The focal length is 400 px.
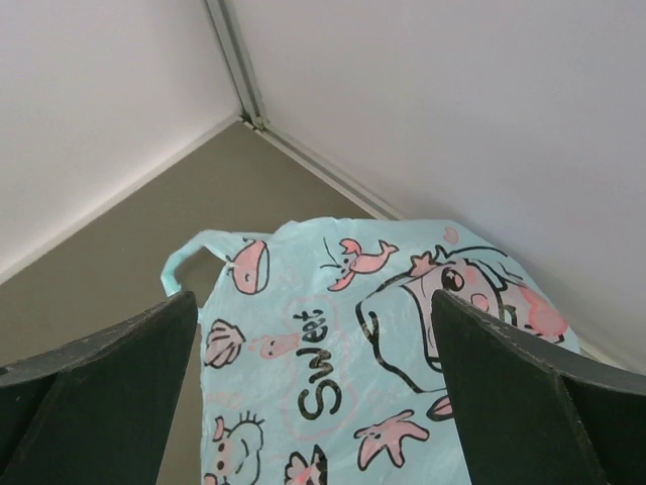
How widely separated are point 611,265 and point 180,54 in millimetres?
568

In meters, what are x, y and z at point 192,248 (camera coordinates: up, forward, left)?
(-0.002, 0.414, 0.137)

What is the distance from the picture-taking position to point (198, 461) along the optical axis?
1.196 ft

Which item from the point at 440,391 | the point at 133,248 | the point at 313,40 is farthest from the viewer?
the point at 133,248

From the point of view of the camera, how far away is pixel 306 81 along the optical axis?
505mm

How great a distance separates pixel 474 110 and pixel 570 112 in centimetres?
7.8

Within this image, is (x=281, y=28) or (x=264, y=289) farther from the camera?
(x=281, y=28)

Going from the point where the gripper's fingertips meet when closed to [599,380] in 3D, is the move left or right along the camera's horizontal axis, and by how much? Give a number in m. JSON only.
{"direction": "right", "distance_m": 0.054}

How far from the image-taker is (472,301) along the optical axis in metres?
0.350

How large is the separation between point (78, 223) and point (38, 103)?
0.544 feet

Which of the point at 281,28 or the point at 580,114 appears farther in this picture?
the point at 281,28

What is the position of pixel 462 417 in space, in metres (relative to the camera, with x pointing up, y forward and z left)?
(-0.051, 0.118, -0.042)

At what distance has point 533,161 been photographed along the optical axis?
32.4 cm

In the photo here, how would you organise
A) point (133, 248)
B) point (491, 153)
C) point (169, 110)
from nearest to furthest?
1. point (491, 153)
2. point (133, 248)
3. point (169, 110)

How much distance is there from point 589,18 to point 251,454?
373mm

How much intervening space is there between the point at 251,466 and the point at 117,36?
19.87 inches

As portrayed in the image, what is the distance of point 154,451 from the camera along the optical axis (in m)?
0.111

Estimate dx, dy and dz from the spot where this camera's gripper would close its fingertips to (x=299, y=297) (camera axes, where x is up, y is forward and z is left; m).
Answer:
(-0.032, 0.248, 0.020)

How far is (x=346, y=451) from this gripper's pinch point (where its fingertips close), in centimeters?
18.6

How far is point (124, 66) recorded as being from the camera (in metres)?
0.507

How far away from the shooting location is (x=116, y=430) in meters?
0.090

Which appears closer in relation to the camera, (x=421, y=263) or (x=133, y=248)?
(x=421, y=263)

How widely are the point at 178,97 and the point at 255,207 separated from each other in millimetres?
215

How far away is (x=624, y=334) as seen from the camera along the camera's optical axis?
14.41 inches

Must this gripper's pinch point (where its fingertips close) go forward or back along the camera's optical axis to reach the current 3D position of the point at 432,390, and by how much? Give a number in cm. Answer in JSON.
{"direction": "forward", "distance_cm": 16.0}

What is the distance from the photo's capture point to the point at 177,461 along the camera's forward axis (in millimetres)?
367

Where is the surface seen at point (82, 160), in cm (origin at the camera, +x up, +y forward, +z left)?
(11.7, 53.4, 32.8)
